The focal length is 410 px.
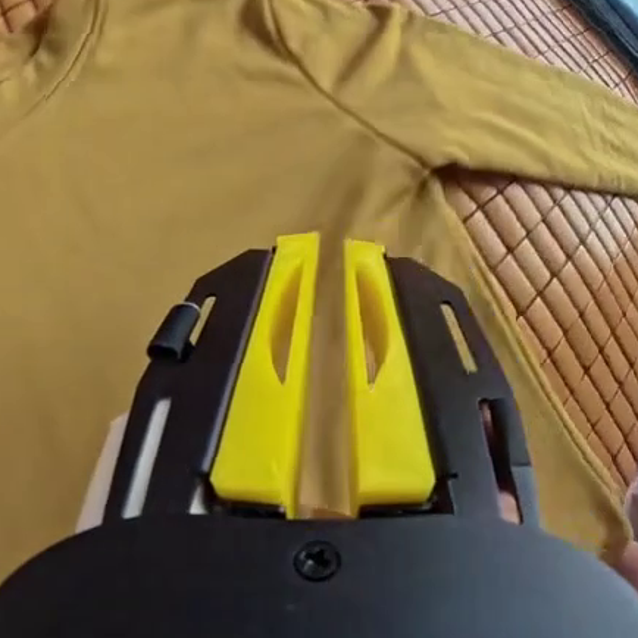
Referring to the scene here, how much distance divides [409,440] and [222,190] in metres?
0.190

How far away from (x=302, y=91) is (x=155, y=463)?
24.7 cm

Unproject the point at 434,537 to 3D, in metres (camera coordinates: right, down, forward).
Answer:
(0.016, 0.032, 0.055)

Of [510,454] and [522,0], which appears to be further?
[522,0]

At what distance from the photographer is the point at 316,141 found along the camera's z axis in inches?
9.48

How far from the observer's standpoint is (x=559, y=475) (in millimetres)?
260

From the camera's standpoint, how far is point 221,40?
0.228 m

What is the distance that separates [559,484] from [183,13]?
422mm

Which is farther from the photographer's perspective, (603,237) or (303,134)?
(603,237)

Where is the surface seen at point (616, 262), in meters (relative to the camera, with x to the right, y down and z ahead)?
(0.269, -0.040, 0.314)

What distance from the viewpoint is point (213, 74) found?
22.6 cm

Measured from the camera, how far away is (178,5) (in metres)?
0.218

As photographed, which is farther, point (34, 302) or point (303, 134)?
point (303, 134)

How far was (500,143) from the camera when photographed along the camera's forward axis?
0.276 m

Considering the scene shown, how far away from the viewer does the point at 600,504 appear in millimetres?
267

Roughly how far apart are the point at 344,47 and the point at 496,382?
0.276 meters

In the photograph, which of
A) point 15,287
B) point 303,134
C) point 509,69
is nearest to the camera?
point 15,287

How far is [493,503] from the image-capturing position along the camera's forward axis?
0.207 feet

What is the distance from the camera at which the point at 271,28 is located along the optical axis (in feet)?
0.781

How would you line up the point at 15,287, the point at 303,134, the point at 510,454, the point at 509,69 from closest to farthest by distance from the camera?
1. the point at 510,454
2. the point at 15,287
3. the point at 303,134
4. the point at 509,69

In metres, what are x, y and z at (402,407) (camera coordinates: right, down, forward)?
(0.016, 0.017, 0.078)

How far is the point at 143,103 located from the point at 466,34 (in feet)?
0.936

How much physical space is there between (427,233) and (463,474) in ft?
0.687
